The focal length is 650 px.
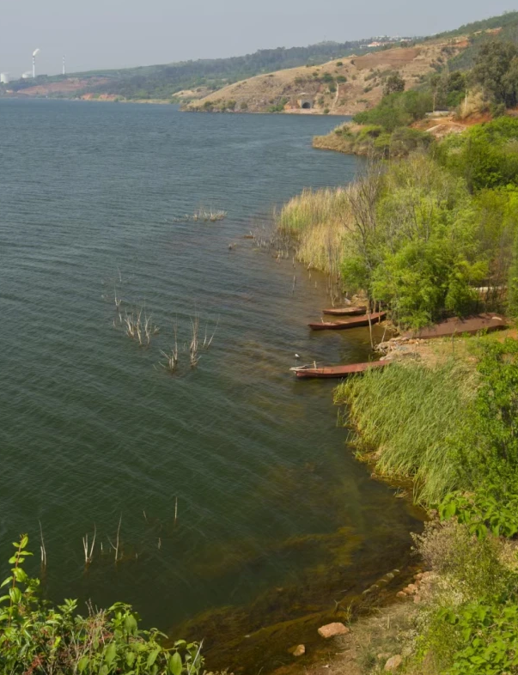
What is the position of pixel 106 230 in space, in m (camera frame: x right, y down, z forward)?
(-12.36, -8.70, 52.32)

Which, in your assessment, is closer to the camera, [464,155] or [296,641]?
[296,641]

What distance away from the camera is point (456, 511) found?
33.9 feet

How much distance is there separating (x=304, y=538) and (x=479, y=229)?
2571 cm

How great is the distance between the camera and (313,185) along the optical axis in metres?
76.4

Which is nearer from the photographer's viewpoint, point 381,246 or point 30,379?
point 30,379

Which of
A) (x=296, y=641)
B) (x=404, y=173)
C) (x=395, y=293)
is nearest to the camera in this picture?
(x=296, y=641)

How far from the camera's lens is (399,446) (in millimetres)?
24101

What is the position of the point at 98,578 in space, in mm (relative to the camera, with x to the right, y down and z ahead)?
(-4363, 6514, 18017)

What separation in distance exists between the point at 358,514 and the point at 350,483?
5.81ft

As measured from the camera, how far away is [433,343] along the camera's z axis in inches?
1228

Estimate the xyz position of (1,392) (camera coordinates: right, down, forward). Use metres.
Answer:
(-10.53, 2.25, 26.56)

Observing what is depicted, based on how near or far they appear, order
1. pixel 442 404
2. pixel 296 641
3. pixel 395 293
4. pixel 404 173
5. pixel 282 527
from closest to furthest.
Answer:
pixel 296 641
pixel 282 527
pixel 442 404
pixel 395 293
pixel 404 173

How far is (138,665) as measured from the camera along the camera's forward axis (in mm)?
6991

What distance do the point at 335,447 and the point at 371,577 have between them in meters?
7.06

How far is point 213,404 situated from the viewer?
2728 centimetres

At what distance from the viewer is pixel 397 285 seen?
3454 centimetres

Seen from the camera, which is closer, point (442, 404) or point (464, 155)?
point (442, 404)

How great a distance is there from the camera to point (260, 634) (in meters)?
16.4

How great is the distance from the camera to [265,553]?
63.8 ft

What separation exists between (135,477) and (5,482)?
420 centimetres

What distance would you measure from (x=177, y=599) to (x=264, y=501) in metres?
5.10

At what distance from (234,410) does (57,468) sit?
762 centimetres
